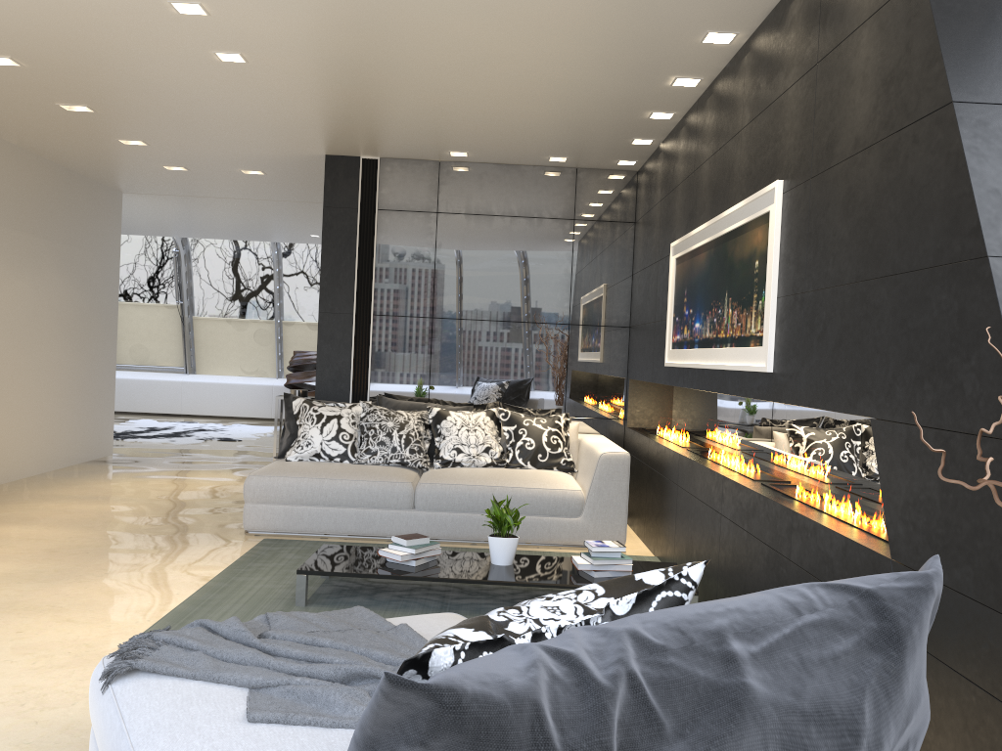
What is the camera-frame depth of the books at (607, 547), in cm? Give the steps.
Edge pixels: (585, 546), (625, 546)
True size parallel to the image plane ≈ 20.9 cm
Size in pixels = 625 - 585 = 40 px
Focal length ≈ 870 px
Distance from the camera = focal length · true size / size in pixels = 870 · 20.9 / 40 = 454.6 cm
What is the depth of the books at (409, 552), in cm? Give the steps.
Edge pixels: (378, 551), (441, 551)
True size parallel to the image plane ≈ 32.9 cm
Size in pixels = 441 - 378 = 63 px
Distance from the camera = focal length · true size / size in pixels = 870 · 32.9 / 63 = 454.3 cm
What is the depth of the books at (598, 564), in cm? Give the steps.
Edge pixels: (572, 563), (632, 572)
True size parallel to the image plane ≈ 31.4 cm
Size in pixels = √((632 - 572)² + (572 - 563)²) = 61 px
Distance from the camera = focal length · true size / size in pixels = 870 · 31.4 / 61 = 447.8 cm
